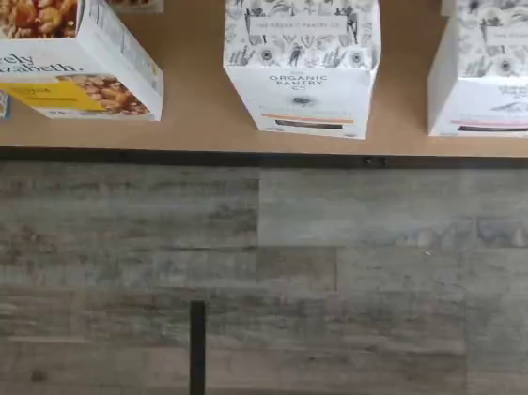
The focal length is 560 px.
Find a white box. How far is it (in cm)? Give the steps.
Location: (301, 70)
Opposite edges: (225, 69), (377, 69)
Span in the image = 377 - 225 = 152 px
True span: about 12.2 cm
Depth = focal length * true span / span in the image = 560 * 12.2 / 152 = 44.9 cm
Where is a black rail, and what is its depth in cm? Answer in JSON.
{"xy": [376, 159], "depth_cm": 64.8}
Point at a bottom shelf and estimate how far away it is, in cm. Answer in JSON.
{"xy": [198, 107], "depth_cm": 64.1}
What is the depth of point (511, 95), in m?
0.47
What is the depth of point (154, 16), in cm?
65.8
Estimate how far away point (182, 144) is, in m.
0.64
